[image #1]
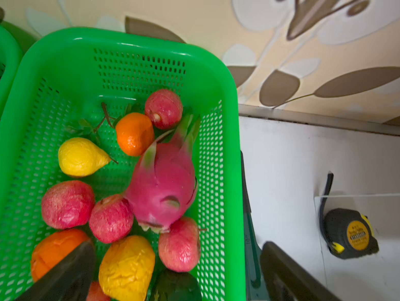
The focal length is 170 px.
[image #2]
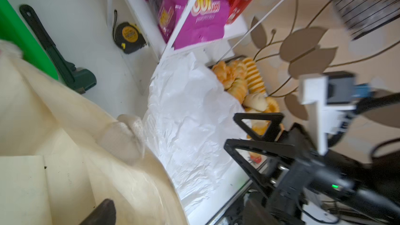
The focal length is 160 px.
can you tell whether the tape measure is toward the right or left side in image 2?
Left.

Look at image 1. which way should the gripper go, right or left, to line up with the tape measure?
Right.

